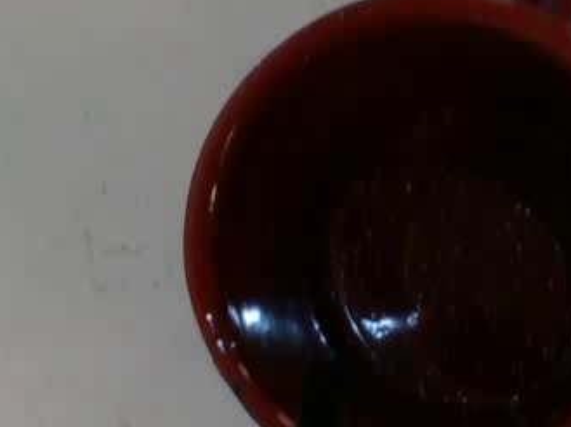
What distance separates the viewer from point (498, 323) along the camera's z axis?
0.276 metres

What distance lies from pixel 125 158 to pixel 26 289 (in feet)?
0.162

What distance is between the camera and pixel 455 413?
0.877ft

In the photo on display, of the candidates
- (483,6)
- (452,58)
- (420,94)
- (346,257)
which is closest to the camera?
(483,6)

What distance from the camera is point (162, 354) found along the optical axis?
311 mm

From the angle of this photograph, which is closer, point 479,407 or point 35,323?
point 479,407

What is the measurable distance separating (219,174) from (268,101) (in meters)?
0.018

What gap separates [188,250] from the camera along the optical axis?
0.218 m

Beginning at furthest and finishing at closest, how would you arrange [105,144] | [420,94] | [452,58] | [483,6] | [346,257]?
1. [105,144]
2. [346,257]
3. [420,94]
4. [452,58]
5. [483,6]

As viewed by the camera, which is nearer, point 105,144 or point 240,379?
point 240,379

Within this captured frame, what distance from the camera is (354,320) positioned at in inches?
11.30

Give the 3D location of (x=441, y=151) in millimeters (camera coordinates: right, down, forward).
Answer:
(42, -17, 280)

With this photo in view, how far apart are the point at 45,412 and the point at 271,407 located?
13.2 centimetres

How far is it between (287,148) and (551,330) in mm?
89

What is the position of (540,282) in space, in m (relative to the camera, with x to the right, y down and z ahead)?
(0.068, 0.018, 0.274)

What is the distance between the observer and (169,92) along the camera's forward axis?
31.7cm

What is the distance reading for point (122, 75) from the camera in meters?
0.321

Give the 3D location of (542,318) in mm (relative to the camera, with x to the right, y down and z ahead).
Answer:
(68, 28, 273)

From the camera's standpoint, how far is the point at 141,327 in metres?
0.314

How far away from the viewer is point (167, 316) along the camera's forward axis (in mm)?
312

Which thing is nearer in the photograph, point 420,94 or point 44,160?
point 420,94

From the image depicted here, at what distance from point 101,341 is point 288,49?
136mm

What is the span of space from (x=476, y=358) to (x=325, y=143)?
0.238 feet
